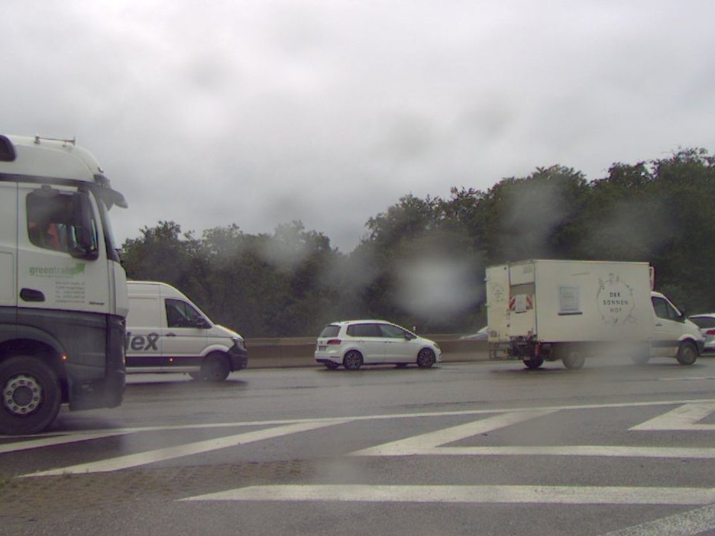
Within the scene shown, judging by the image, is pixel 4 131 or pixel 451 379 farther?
pixel 451 379

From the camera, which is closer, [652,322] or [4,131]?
[4,131]

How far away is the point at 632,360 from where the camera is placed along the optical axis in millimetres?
25160

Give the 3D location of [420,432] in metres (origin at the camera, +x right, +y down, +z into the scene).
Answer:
(0.67, 1.77, 8.64)

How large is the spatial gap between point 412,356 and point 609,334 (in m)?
6.00

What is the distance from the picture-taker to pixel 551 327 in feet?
76.8

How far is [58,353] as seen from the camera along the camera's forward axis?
903cm

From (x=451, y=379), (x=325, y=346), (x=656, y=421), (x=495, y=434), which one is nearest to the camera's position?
(x=495, y=434)

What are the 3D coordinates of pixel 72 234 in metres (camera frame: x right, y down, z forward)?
(-3.66, -0.43, 9.23)

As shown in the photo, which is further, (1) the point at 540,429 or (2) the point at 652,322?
(2) the point at 652,322

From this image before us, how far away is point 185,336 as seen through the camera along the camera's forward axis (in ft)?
61.1

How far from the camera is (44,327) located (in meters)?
8.87

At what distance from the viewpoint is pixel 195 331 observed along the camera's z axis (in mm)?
18752

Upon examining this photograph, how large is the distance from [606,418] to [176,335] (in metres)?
11.4

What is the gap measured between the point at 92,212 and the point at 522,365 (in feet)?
55.3

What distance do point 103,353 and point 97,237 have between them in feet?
4.77

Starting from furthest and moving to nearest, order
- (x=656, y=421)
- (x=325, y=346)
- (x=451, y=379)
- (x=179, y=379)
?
(x=325, y=346) → (x=179, y=379) → (x=451, y=379) → (x=656, y=421)

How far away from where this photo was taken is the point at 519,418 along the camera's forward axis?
10.2 m

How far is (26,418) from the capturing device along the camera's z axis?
882 cm

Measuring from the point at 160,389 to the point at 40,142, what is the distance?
33.3ft

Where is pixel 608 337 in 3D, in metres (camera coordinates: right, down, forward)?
(7.60, 2.08, 25.25)

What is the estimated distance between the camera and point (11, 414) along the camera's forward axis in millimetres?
8722

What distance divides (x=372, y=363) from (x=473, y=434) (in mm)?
16510
